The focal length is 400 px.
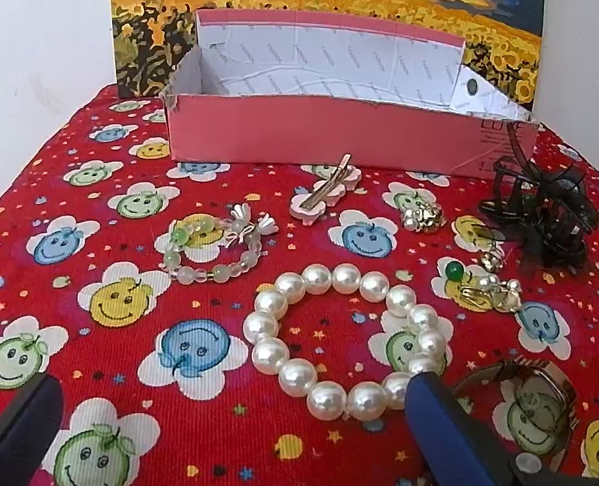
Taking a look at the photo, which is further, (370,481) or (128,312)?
(128,312)

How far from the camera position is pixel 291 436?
11.8 centimetres

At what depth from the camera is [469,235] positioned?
221mm

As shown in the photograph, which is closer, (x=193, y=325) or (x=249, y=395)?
(x=249, y=395)

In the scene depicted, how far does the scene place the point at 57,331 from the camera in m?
0.14

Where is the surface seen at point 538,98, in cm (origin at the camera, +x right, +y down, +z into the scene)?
(34.4, -20.4, 46.0)

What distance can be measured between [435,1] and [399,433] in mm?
412

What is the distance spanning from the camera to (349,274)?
17.0 centimetres

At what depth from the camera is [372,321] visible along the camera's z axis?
16.2 cm

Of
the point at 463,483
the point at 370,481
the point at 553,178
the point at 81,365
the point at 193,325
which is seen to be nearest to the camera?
the point at 463,483

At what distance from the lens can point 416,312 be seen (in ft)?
0.51

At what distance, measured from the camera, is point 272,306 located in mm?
152

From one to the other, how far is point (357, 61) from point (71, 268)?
0.33 m

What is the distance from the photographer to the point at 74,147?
271 mm

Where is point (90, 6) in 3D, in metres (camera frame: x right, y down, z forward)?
(-0.225, -0.280, 0.352)

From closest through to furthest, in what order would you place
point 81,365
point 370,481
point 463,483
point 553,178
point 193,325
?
point 463,483
point 370,481
point 81,365
point 193,325
point 553,178

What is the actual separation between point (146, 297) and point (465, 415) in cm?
13.3

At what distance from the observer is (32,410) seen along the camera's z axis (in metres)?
0.07

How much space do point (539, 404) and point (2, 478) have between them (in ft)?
0.59

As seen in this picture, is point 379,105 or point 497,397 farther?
point 379,105

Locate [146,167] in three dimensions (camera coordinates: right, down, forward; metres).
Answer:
(-0.099, -0.051, 0.246)

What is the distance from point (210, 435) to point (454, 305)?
0.396 ft

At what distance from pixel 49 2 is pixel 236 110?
1.110 feet
